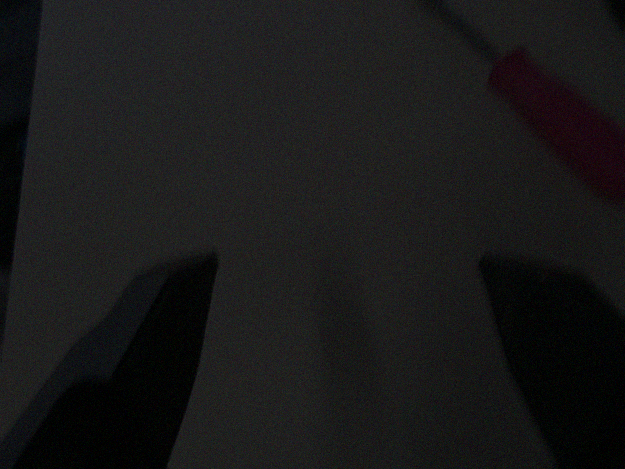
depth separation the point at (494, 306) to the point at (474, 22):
0.112 m
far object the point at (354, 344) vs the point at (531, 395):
The point at (354, 344)
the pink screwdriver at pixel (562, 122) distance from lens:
0.161 m
